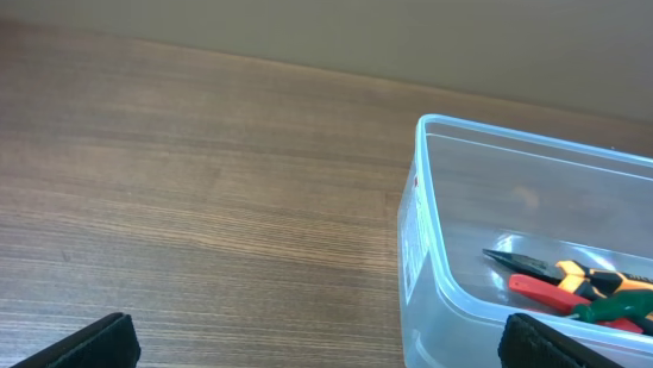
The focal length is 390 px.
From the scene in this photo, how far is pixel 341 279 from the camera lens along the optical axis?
29.5cm

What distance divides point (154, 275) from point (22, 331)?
3.12 inches

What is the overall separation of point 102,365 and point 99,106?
0.420 m

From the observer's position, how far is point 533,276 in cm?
32.0

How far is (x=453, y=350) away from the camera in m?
0.208

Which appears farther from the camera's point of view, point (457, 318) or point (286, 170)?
point (286, 170)

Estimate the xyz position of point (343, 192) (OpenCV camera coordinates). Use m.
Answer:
(0.016, 0.008, 0.377)

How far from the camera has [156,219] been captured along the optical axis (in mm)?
311

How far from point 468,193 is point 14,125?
1.441 feet

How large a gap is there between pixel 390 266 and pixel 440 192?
8.4 centimetres

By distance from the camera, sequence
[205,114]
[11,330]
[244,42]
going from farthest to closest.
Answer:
[244,42] → [205,114] → [11,330]

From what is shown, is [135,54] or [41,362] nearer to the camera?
[41,362]

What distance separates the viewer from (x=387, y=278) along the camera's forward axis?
30.4cm

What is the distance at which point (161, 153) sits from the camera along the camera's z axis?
377mm

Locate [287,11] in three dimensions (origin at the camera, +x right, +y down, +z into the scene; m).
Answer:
(-0.055, -0.242, 0.546)

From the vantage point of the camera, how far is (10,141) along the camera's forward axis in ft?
1.164

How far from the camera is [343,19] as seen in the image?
0.553 meters

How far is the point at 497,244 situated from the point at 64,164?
0.400 m

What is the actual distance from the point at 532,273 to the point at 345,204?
0.555 ft

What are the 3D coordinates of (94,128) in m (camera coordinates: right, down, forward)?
(-0.238, -0.057, 0.392)

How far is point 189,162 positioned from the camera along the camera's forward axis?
37.3 centimetres

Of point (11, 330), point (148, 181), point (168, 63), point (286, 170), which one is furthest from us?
point (168, 63)

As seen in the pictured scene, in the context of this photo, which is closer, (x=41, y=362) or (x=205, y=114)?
(x=41, y=362)
